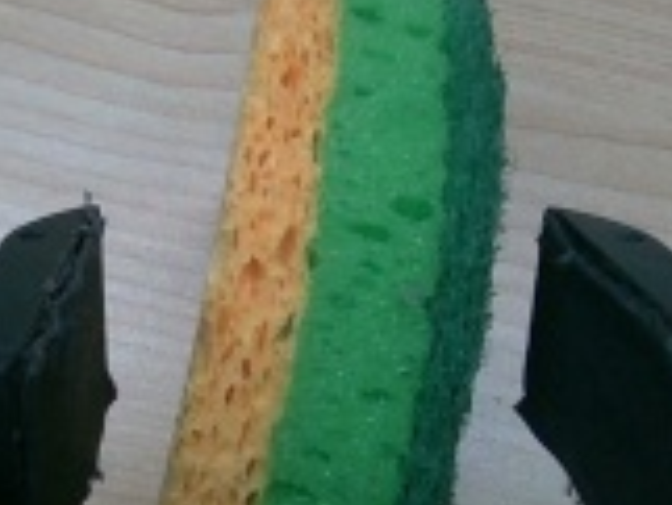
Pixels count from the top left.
* **sponge in view:** yes
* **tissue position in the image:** not visible
